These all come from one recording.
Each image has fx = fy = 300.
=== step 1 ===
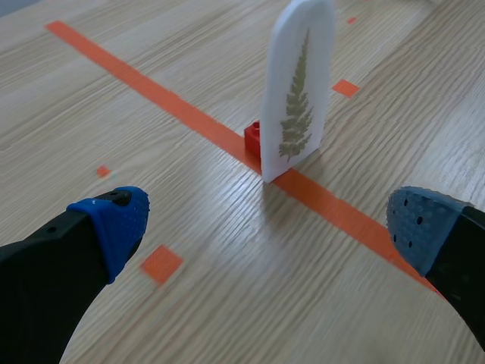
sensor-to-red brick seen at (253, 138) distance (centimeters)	21.2
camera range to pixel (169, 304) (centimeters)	16.6
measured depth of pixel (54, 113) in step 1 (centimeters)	25.7
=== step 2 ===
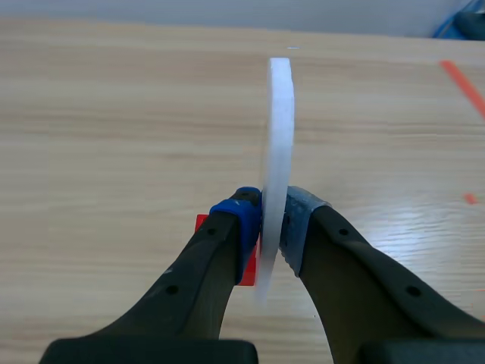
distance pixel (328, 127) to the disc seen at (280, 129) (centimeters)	21.0
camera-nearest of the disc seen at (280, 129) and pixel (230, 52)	disc seen at (280, 129)
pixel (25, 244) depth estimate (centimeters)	20.1
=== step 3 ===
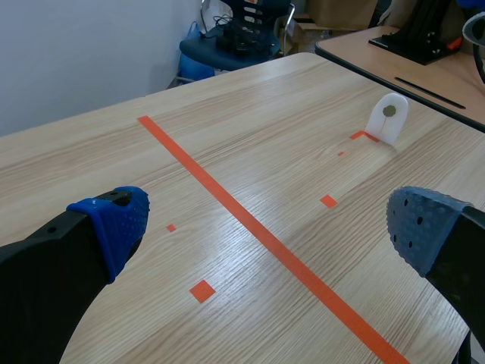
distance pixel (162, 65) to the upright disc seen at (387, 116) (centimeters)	137.2
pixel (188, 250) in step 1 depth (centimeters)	18.3
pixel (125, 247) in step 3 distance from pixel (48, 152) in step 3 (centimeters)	41.7
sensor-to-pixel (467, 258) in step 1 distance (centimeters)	7.7
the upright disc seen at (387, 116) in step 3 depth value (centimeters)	51.6
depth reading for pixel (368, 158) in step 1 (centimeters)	22.0
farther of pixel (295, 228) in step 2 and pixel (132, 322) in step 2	pixel (295, 228) in step 2
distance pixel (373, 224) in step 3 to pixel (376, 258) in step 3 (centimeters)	5.3
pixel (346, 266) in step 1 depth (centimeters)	17.5
